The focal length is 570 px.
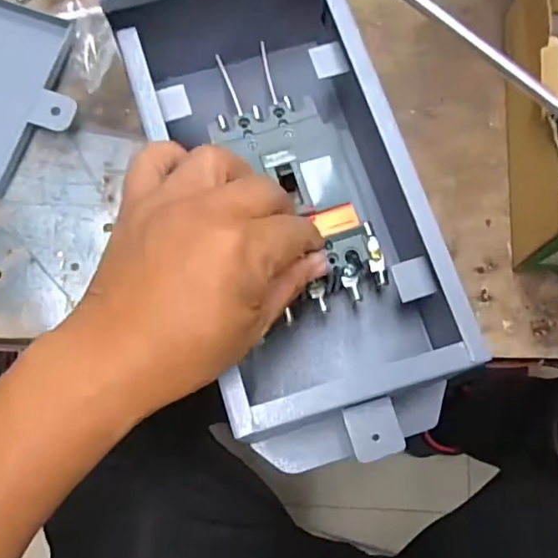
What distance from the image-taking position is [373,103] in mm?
364

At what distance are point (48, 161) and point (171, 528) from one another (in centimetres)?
32.6

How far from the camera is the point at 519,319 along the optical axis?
1.394ft

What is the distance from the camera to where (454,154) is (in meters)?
0.472

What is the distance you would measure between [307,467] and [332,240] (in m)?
0.160

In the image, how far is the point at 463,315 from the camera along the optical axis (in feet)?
1.060

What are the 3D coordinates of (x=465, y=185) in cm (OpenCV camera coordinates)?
(15.1, -7.3, 46.0)

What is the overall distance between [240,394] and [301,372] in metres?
0.112

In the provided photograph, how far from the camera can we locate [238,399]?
0.314m

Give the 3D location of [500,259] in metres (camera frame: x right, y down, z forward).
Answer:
(0.173, -0.014, 0.440)

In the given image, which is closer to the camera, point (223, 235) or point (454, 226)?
point (223, 235)

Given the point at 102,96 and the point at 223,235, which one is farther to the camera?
the point at 102,96

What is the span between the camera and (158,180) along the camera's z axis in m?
0.297

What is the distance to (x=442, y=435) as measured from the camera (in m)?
0.925

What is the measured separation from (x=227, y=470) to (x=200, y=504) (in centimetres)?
4.0

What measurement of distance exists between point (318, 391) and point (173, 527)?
0.256 meters

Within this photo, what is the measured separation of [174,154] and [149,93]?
8.9 cm

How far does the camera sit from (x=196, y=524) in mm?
503

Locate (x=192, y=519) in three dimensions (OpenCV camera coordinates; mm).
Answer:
(-77, 217, 503)

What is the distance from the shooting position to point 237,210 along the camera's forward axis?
0.268 metres
